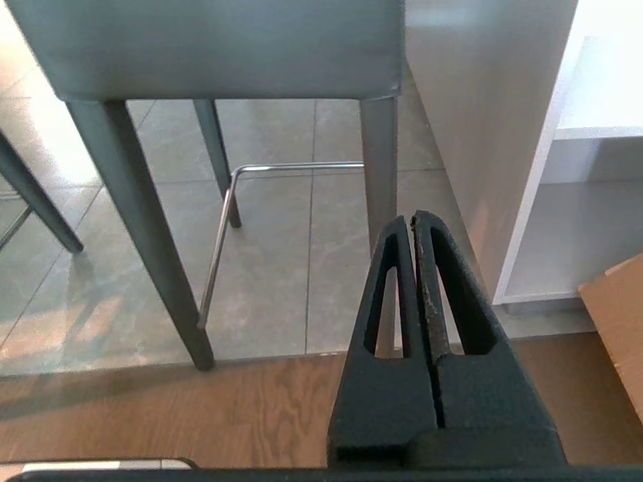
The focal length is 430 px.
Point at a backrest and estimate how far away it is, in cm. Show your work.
Pixel: (120, 49)
Edge pixels: (32, 50), (402, 50)
Size in pixels = 402 − 32 = 370 px
True size ≈ 36.8 cm
Depth = focal length × true size ÷ size in pixels = 430 × 36.8 ÷ 370 = 42.8 cm
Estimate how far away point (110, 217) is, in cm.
111.2
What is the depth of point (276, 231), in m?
1.069
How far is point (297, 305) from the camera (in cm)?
90.7
